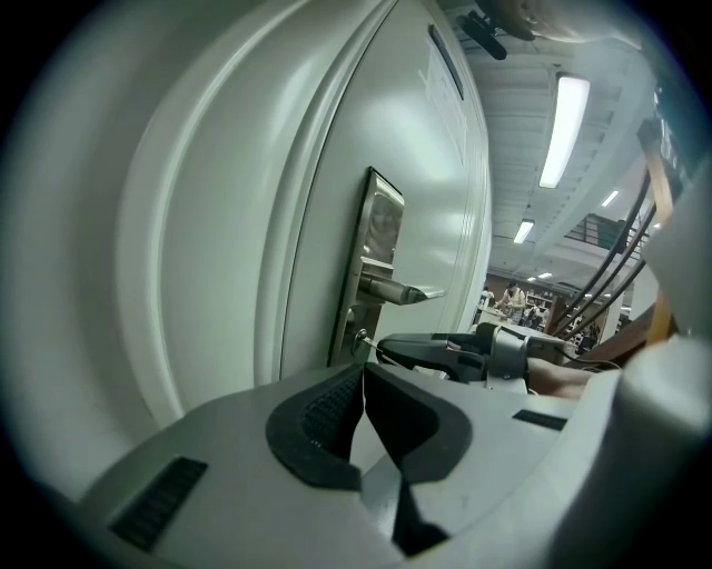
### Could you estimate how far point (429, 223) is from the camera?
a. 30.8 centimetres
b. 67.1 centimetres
a. 30.8 centimetres

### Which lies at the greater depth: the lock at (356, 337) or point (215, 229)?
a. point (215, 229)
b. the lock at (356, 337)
b. the lock at (356, 337)

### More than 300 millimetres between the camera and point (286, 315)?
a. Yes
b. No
b. No

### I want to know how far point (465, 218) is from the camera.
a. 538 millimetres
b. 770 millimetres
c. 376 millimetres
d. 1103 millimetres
a. 538 millimetres

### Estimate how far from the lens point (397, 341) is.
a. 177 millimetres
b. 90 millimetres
a. 177 millimetres

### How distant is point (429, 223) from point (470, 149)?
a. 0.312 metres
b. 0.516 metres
b. 0.516 metres

